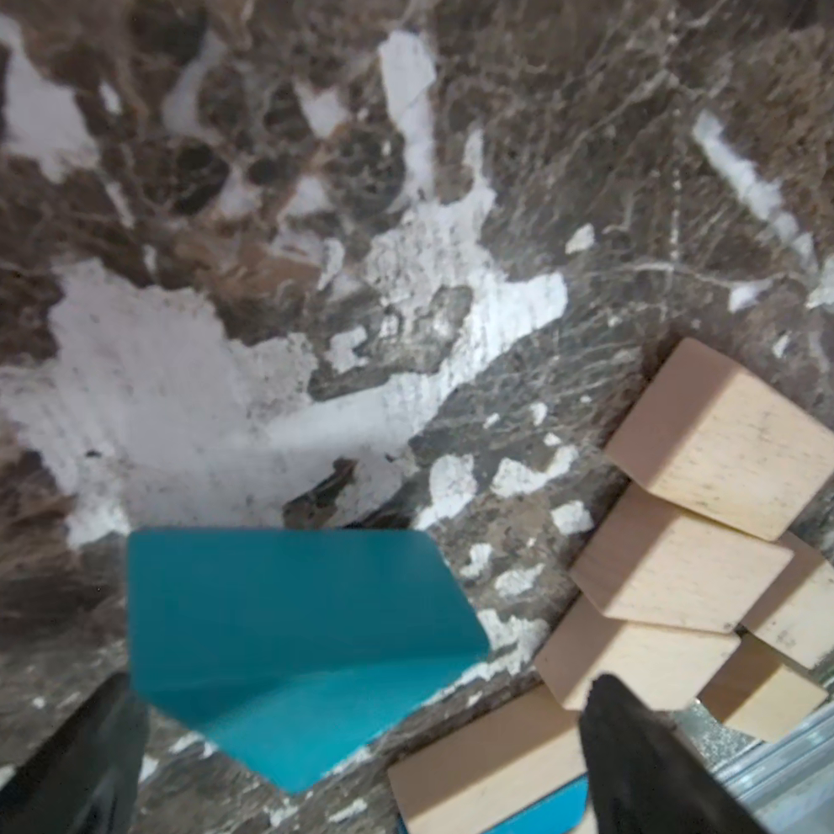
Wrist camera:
Question: What's the image-vertical offset of the blue triangle from the gripper's line in the wrist camera in inches? Leave out the unit. Count up as positive.
Answer: 0.8

Question: How far laterally do the gripper fingers have to travel to be aligned with the blue triangle in inches? Leave out the unit. Use signs: + is left.
Answer: 0.4

